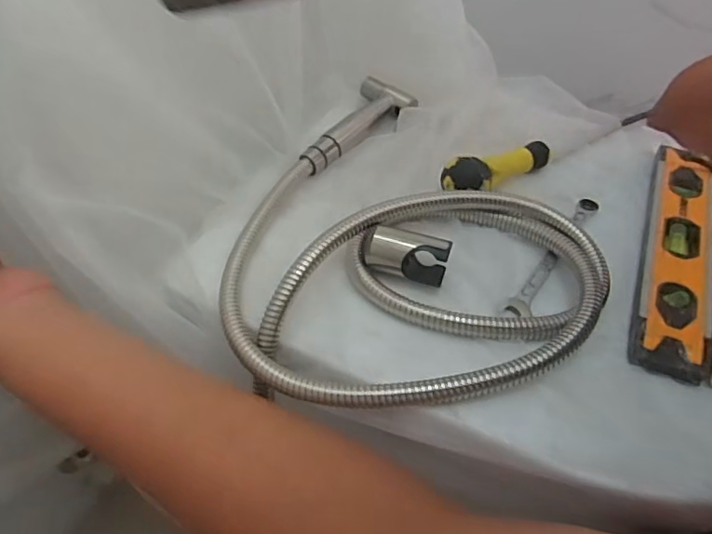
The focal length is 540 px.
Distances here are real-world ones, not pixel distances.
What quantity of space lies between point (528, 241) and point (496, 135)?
0.12m

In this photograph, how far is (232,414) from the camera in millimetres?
276

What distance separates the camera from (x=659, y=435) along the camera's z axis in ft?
0.97

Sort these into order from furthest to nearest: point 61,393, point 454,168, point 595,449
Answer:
1. point 454,168
2. point 595,449
3. point 61,393

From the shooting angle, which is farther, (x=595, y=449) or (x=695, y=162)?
(x=695, y=162)

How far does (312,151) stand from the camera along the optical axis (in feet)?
1.42

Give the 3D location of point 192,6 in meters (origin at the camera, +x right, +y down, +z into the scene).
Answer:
(-0.062, -0.098, 0.201)

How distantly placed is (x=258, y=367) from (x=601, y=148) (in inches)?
13.60

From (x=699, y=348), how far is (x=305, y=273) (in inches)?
9.12

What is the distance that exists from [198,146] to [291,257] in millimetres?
99

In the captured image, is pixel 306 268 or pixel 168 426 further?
pixel 306 268

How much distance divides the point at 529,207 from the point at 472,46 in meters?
0.18

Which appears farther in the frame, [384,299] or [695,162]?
[695,162]

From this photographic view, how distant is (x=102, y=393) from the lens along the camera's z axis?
0.27m

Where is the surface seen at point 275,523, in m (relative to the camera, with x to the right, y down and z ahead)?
(-0.037, 0.119, 0.249)

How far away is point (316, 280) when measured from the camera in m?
0.37

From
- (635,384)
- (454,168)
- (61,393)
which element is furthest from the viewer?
(454,168)

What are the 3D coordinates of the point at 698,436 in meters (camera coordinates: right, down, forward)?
(0.181, 0.090, 0.299)

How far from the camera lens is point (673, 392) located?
0.32 meters

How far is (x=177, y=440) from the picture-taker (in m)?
0.26

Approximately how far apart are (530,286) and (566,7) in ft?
1.68

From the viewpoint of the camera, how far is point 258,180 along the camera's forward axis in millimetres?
409

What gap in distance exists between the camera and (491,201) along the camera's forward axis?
0.40m
